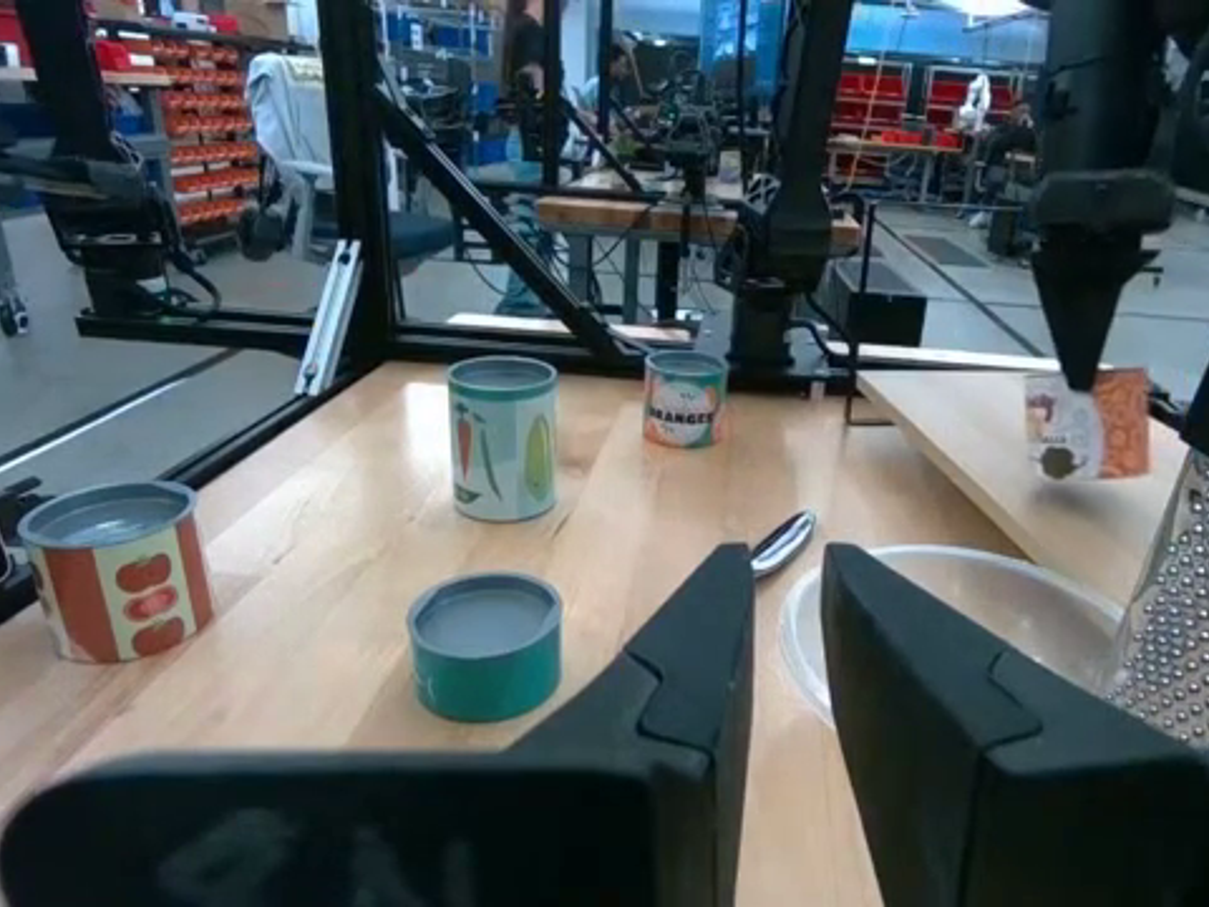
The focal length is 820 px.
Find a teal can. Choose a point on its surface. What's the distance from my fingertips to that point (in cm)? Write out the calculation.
Where the fingertips would meet: at (795, 590), depth ≈ 10.9 cm
Teal can: at (487, 646), depth ≈ 34.4 cm
Forward = object depth - fingertip depth = 34.4 - 10.9 = 23.5 cm
Right of the fingertips ≈ -10.7 cm
Down from the fingertips ≈ 6.4 cm
Total distance = sqrt(forward^2 + right^2 + down^2) = sqrt(23.5^2 + (-10.7)^2 + 6.4^2) = 26.6 cm
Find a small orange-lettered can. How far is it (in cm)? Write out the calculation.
Position in the image: (686, 399)
Edges: (686, 351), (686, 447)
Span in pixels = 447 - 351 = 96 px
Physical span ≈ 7.5 cm
Distance from the camera = focal length * physical span / span in pixels = 820 * 7.5 / 96 = 64.1 cm
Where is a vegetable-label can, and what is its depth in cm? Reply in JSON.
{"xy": [502, 434], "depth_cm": 47.1}
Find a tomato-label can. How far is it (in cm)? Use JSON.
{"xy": [119, 568], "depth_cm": 34.0}
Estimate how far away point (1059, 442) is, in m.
0.459
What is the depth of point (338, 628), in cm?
38.5
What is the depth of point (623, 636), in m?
0.396
